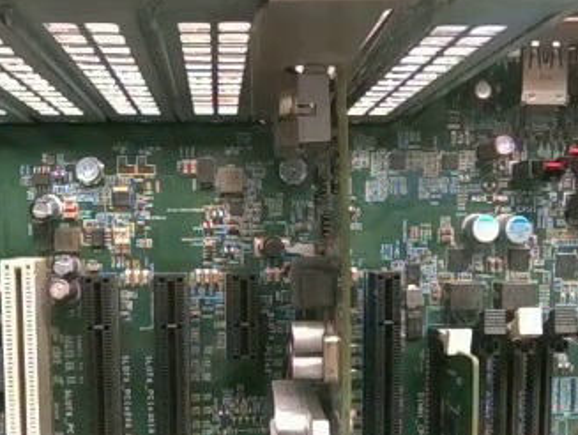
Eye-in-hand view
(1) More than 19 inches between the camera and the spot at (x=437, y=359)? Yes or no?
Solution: No
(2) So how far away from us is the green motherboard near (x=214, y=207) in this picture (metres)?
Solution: Roughly 0.202 metres
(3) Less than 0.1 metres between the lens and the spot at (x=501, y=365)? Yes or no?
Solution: No
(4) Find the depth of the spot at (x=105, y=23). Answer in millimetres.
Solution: Roughly 109 millimetres
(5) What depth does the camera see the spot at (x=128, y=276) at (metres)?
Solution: Roughly 0.199 metres
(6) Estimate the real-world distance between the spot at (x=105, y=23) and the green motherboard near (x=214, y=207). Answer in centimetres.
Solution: Roughly 9.7 centimetres
